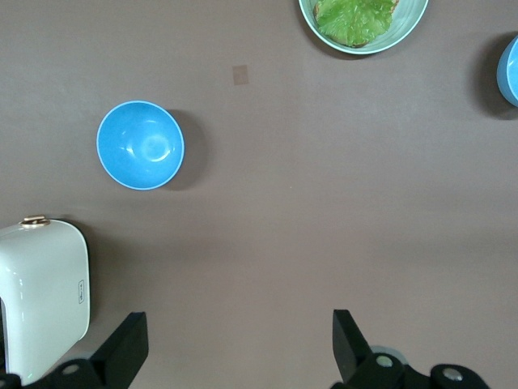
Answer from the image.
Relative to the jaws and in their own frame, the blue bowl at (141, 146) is 7.5 in to the left, 4.6 in up and 14.5 in forward.
